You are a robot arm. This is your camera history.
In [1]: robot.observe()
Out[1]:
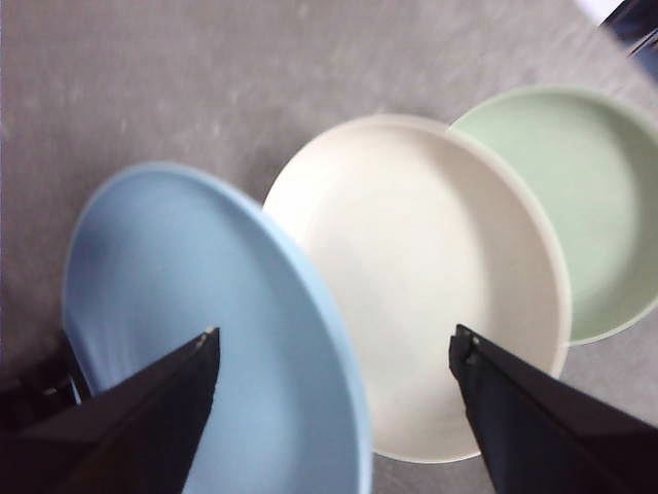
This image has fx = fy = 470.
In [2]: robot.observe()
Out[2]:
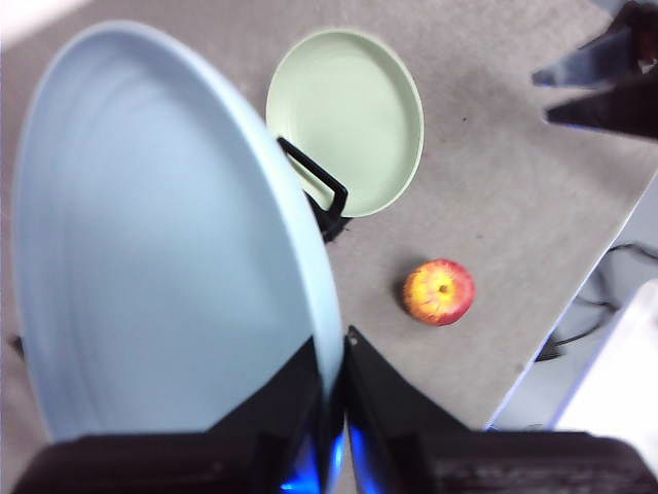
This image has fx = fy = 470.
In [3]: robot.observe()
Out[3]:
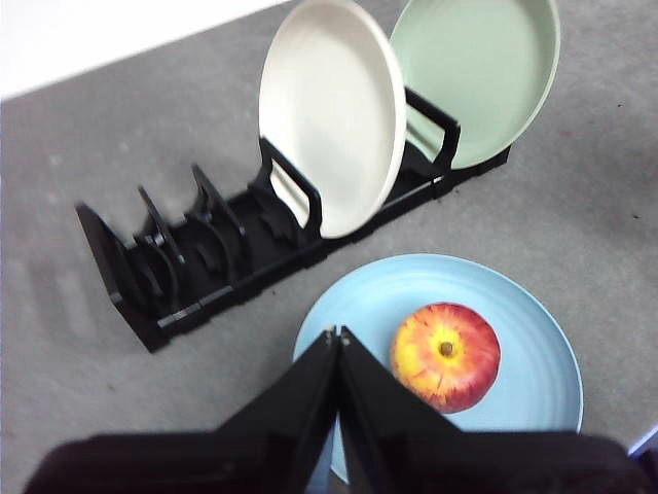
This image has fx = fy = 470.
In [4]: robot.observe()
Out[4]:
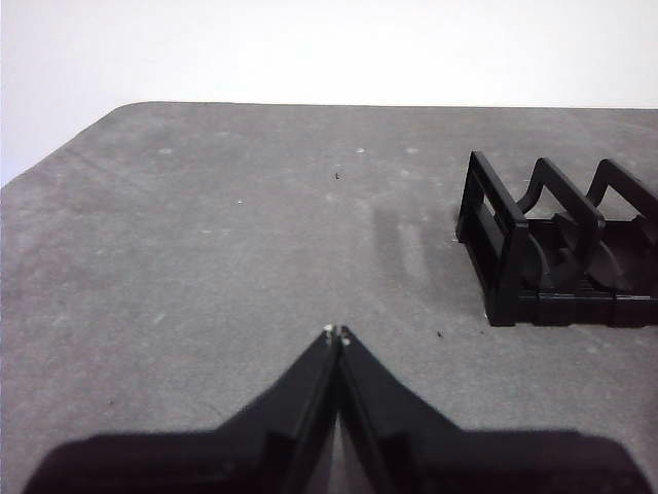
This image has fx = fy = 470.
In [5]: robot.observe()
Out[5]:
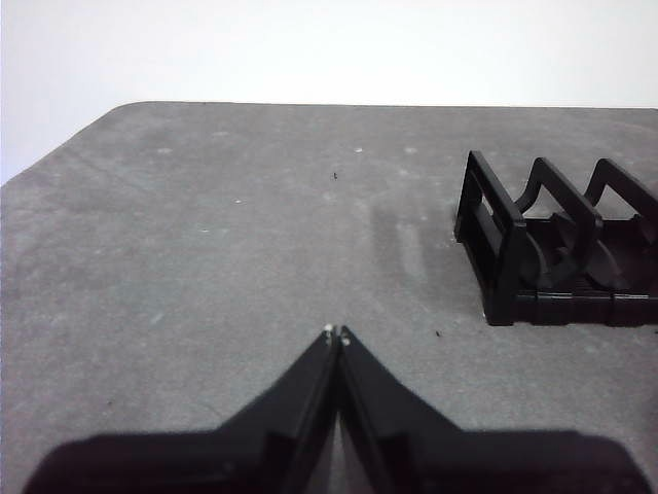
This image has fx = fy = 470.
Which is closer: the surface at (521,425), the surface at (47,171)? The surface at (521,425)
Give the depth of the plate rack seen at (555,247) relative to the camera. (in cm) 37.3 centimetres
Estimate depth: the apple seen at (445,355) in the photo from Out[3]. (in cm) 30.0 centimetres
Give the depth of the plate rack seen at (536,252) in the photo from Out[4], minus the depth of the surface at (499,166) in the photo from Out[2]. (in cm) -28.3 centimetres
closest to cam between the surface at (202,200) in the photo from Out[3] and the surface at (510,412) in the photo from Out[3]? The surface at (510,412) in the photo from Out[3]
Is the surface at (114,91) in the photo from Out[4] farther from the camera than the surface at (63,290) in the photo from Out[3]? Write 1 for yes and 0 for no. 1
